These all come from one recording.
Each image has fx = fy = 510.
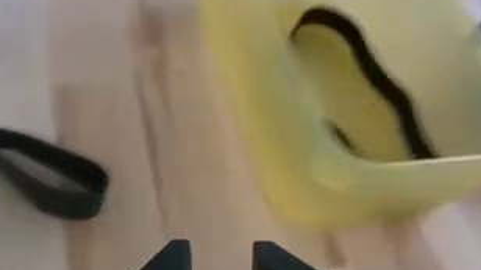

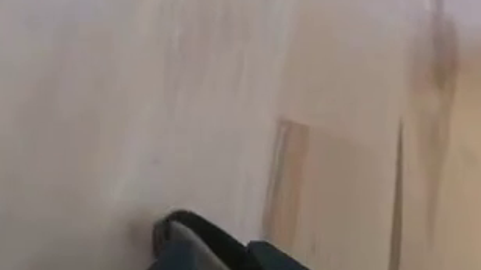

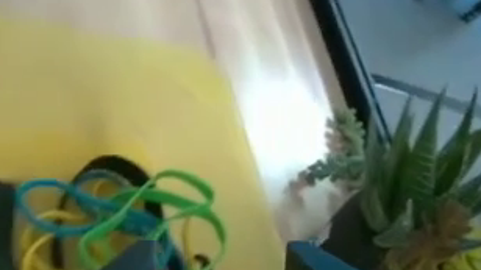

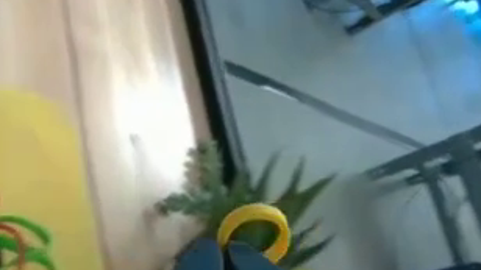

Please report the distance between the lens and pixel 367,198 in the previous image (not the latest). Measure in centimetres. Looks like 27.7 cm.
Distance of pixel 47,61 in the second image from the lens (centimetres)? Its depth is about 13.3 cm.
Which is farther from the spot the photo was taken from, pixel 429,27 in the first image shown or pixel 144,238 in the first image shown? pixel 429,27 in the first image shown
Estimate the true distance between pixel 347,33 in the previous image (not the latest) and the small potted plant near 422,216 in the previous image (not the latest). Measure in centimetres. It comes to 24.9 cm.
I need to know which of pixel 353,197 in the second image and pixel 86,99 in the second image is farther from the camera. The farther one is pixel 353,197 in the second image.
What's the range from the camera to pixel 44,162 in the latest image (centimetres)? I'd say 24.5 cm.
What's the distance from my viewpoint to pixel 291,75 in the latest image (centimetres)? It's about 273.7 cm away.
